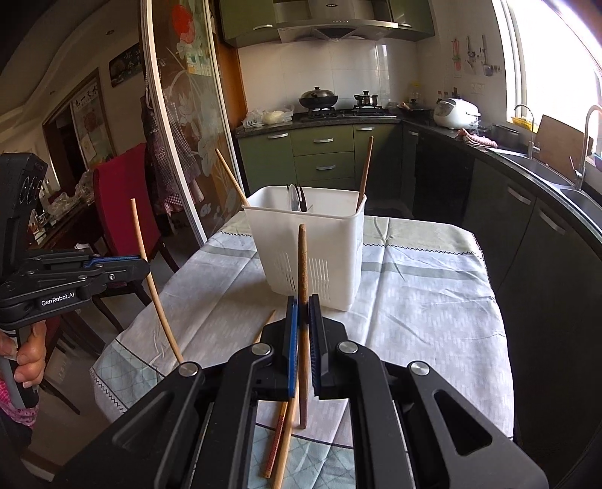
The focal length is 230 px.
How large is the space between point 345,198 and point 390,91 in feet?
7.322

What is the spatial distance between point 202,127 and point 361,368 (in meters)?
1.372

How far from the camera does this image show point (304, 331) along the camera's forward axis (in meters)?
0.114

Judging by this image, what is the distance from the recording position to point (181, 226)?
6.797 ft

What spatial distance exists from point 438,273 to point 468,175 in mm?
845

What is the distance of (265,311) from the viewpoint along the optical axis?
343mm

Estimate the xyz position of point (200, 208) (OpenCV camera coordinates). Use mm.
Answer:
(-487, -199, 1064)

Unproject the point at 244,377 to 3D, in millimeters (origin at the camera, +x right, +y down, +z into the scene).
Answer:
(-18, 42, 66)

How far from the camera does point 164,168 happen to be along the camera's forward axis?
3.425ft

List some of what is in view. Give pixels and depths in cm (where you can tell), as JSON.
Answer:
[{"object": "table", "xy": [425, 301], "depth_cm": 30.8}, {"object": "white basket", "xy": [307, 248]}]

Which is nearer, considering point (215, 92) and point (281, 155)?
point (215, 92)

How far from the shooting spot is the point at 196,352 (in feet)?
0.956

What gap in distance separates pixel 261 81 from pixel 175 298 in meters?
2.133

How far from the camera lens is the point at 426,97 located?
1.582 metres

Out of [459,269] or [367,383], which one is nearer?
[367,383]

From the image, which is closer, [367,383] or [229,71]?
[367,383]

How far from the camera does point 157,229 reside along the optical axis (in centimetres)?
120.8

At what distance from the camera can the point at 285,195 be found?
1.024 ft
